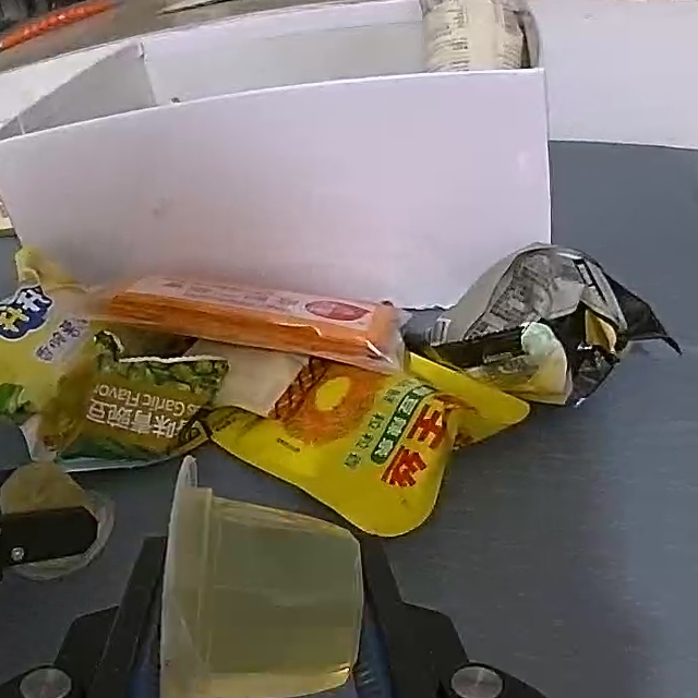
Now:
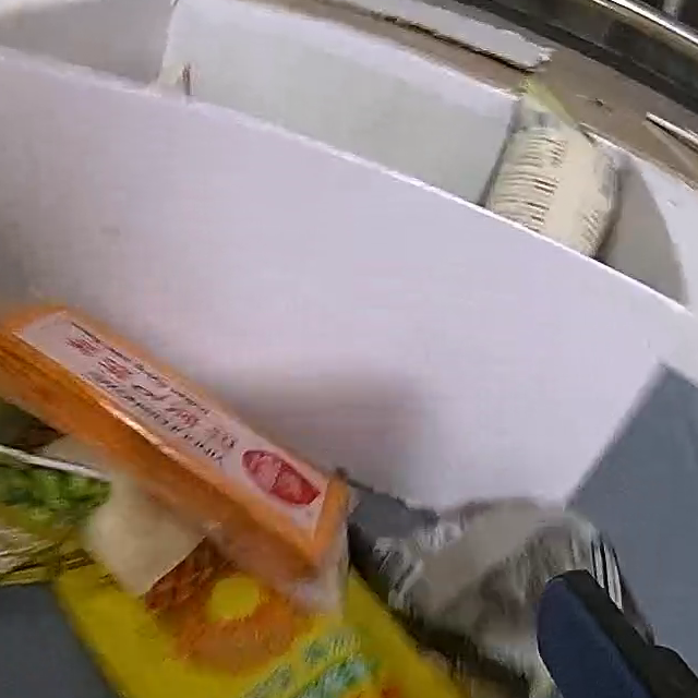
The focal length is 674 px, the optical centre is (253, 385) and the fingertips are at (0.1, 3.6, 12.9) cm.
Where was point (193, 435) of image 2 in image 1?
[266, 304]
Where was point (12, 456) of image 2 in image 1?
[153, 361]
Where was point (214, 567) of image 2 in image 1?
[312, 381]
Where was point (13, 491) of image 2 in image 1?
[160, 376]
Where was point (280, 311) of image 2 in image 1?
[291, 208]
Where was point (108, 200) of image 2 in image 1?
[151, 193]
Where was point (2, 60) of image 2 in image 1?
[37, 135]
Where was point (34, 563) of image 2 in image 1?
[193, 421]
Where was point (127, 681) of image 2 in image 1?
[278, 470]
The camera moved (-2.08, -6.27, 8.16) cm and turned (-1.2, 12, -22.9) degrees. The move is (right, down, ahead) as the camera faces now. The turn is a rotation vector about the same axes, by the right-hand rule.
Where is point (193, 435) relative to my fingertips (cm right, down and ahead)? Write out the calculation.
Same point in image 1: (266, 304)
Lens distortion: small
Without the rotation = (266, 304) rotated by (1.2, -12, 22.9) degrees = (161, 272)
Parallax in y = 272 - 435 = -163 px
Pixels from centre = 272 - 385 = -113 px
Depth = (focal length * move down - pixels from centre * move ahead) / parallax = (674 * (-6.27) - (-113) * 8.16) / (-163) = (-4225.98 - (-922.08)) / (-163) = -3303.9 / (-163) = 20.3 cm
Right of the camera = (x - centre x) * depth / focal length = (193 - 253) * 20.3 / 674 = -1.8 cm
Down from the camera = (y - centre y) * depth / focal length = (435 - 385) * 20.3 / 674 = 1.5 cm
From the fingertips = (right, down, depth) - fingertips = (-1.8, 1.5, 20.3) - (0.1, 3.6, 12.9) = (-1.9, -2.1, 7.4) cm
If I closed now, would that point be between the fingertips? no
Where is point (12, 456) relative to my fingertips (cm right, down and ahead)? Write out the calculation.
Same point in image 1: (153, 361)
Lens distortion: small
Without the rotation = (153, 361) rotated by (1.2, -12, 22.9) degrees = (27, 278)
Parallax in y = 278 - 456 = -178 px
Pixels from centre = 278 - 385 = -107 px
Depth = (focal length * move down - pixels from centre * move ahead) / parallax = (674 * (-6.27) - (-107) * 8.16) / (-178) = (-4225.98 - (-873.12)) / (-178) = -3352.86 / (-178) = 18.8 cm
Right of the camera ≈ -7.1 cm
Down from the camera ≈ 2.1 cm
From the fingertips = (right, down, depth) - fingertips = (-7.1, 2.1, 18.8) - (0.1, 3.6, 12.9) = (-7.2, -1.5, 5.9) cm
If I closed now, would that point be between the fingertips? no
